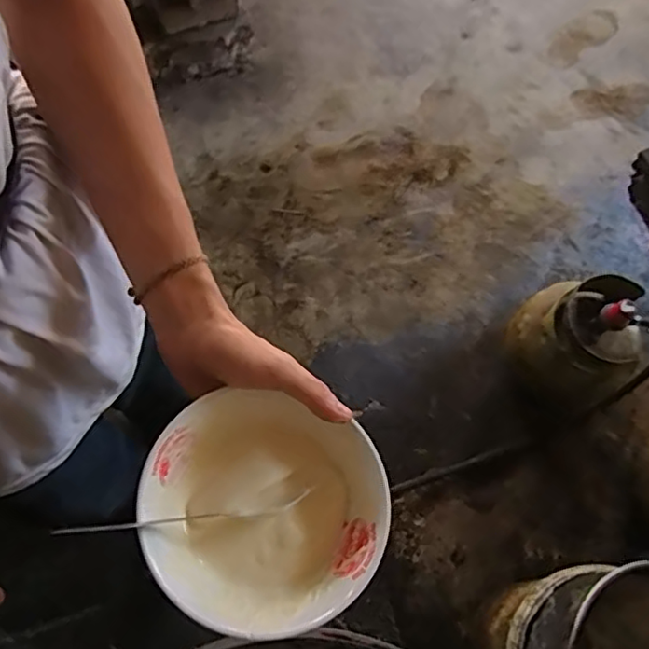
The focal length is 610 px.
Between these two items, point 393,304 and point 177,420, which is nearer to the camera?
point 177,420

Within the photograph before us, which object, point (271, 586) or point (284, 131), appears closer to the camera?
point (271, 586)

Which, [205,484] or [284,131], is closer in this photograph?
[205,484]

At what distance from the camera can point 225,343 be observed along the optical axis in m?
0.384

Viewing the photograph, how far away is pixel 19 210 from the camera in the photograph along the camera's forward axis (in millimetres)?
385

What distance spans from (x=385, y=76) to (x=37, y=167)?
1698 mm

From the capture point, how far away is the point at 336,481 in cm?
41.2

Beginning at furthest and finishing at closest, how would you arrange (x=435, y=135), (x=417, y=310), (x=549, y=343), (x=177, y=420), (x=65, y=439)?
(x=435, y=135)
(x=417, y=310)
(x=549, y=343)
(x=65, y=439)
(x=177, y=420)

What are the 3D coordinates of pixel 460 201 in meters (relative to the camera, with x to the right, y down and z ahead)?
(0.377, -0.339, 1.749)

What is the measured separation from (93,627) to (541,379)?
1.129 m

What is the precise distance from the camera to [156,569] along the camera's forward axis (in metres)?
0.348

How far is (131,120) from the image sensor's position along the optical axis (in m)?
0.384

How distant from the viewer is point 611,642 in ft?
3.283

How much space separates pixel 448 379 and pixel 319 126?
79.9cm

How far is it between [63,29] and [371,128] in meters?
1.491

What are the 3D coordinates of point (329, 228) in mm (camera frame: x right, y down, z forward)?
(12, -256, 1675)

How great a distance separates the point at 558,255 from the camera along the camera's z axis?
173.2 centimetres

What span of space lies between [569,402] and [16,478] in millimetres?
1276

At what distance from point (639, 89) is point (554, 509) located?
53.78 inches

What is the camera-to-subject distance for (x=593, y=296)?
54.90 inches

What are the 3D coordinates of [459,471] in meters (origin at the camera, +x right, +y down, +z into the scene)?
(0.327, 0.359, 1.475)

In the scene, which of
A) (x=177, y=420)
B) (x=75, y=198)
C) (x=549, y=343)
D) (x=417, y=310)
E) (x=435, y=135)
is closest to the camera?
(x=177, y=420)

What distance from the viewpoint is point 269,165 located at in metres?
1.772
